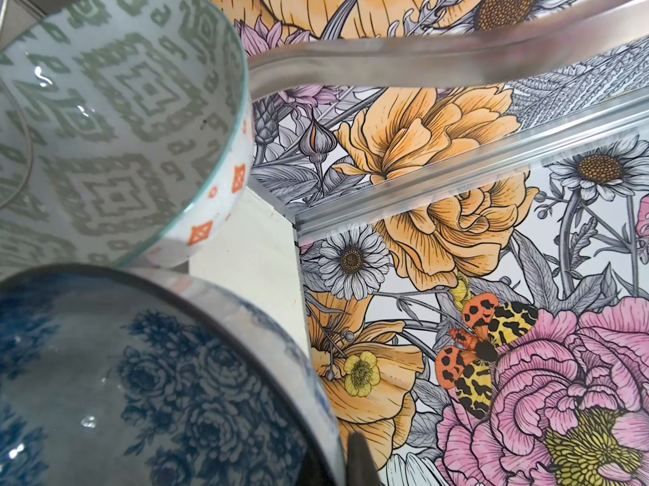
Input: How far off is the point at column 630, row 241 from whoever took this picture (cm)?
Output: The point at column 630, row 241 sits about 39.6 cm away.
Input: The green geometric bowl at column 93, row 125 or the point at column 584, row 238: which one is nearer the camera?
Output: Looks like the green geometric bowl at column 93, row 125.
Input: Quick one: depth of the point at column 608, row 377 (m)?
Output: That's 0.364 m.
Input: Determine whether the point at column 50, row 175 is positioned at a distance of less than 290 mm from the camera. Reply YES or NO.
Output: YES
